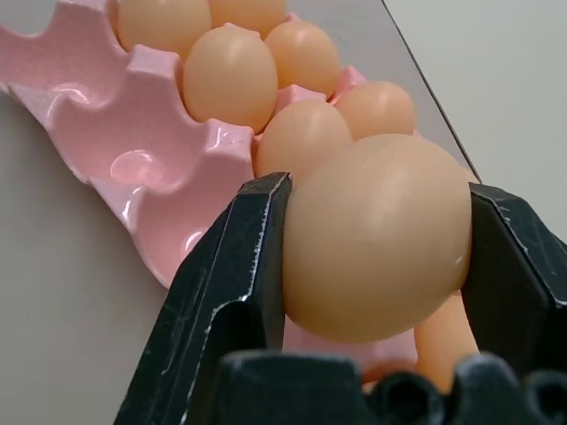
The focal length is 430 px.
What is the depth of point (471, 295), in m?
0.083
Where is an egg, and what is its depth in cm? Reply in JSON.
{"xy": [379, 217], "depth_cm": 7.6}
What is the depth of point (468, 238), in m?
0.083
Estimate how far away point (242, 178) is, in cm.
15.2
